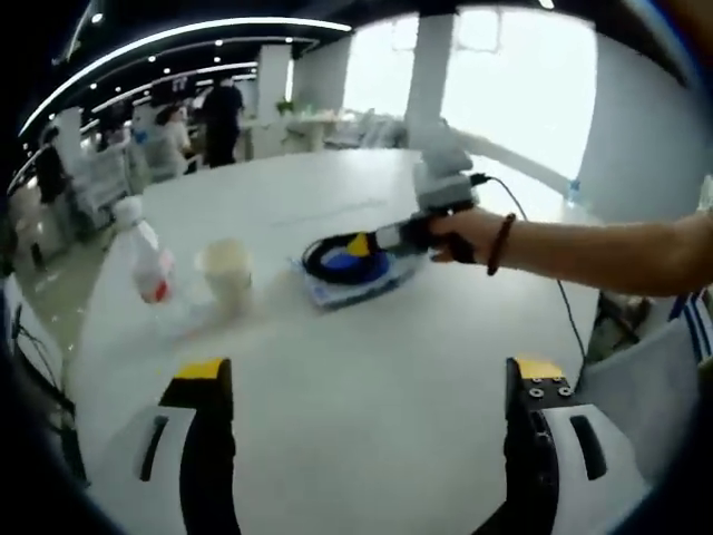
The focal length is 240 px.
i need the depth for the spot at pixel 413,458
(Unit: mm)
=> It's 157 mm away.
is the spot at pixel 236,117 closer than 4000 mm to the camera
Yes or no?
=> yes
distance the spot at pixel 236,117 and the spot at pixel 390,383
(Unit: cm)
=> It comes to 270 cm.
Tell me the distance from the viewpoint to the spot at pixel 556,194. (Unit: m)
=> Its depth is about 1.26 m.
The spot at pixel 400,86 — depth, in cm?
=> Maybe 275 cm.
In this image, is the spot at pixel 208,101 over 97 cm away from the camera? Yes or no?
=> yes
